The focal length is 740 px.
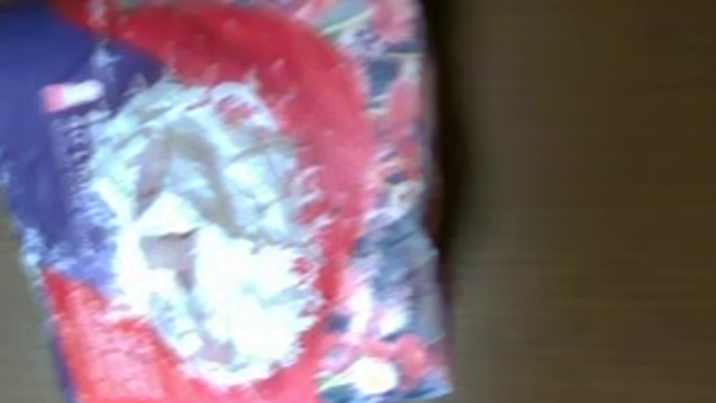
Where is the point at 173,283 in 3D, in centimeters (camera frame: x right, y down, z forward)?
(-4.8, 2.1, 18.7)

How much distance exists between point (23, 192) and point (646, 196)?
0.188m

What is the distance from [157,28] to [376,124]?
57 mm

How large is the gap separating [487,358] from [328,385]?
0.275 feet

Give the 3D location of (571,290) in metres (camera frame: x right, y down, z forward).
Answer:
(0.070, 0.030, 0.259)

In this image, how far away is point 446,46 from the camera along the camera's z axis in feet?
0.754

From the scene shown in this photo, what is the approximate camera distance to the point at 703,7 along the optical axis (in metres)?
0.227

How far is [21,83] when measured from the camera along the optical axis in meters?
0.174

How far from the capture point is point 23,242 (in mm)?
191

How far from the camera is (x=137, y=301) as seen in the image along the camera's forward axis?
0.191 m

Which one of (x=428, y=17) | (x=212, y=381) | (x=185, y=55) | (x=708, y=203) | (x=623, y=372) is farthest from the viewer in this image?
(x=623, y=372)

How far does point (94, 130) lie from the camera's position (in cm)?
17.6

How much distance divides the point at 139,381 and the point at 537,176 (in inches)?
5.44

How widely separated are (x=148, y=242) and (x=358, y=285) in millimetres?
55

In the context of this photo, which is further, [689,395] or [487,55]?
[689,395]

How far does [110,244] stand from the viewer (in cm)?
18.4

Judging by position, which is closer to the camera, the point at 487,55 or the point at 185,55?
the point at 185,55

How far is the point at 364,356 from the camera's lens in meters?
0.201

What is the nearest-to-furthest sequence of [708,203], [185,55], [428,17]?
[185,55] → [428,17] → [708,203]

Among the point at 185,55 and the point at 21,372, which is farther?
the point at 21,372

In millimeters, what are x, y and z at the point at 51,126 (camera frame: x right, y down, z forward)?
(-77, -19, 177)

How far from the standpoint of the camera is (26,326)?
0.267m

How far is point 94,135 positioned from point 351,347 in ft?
0.286
